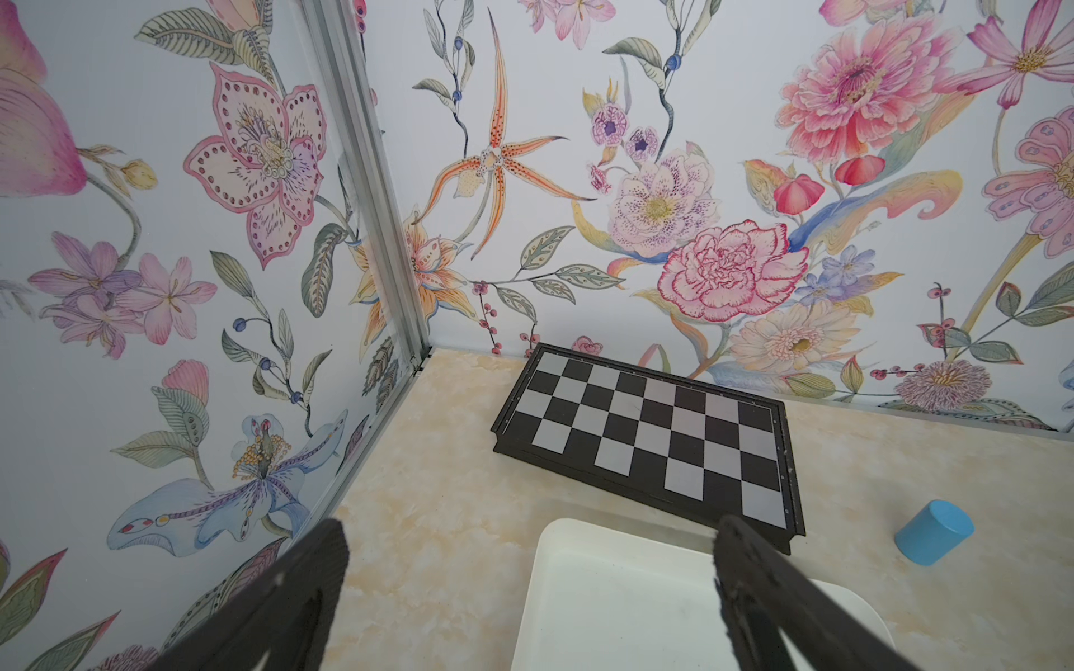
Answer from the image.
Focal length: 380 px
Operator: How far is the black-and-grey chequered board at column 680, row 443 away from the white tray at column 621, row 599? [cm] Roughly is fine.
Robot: 16 centimetres
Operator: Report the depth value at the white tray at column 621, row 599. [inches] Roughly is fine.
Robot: 13 inches
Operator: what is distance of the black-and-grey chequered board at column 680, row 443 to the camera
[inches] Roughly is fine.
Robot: 16 inches
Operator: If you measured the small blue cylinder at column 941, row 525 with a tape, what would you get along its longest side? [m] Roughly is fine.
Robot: 0.06 metres
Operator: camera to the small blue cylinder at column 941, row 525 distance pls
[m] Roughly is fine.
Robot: 0.32 metres
